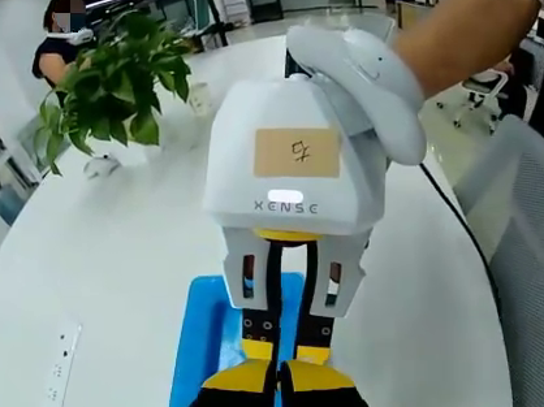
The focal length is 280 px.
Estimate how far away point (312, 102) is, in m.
0.079
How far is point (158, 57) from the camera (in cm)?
40.3
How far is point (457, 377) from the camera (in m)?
0.214
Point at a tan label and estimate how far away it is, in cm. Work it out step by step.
Position in the image: (289, 151)
Endpoints: (255, 152), (339, 152)
Size in pixels = 339 - 255 = 84 px
Actual size ~ 2.5 cm
Distance from the camera = focal length * actual size / size in pixels = 280 * 2.5 / 84 = 8.3 cm
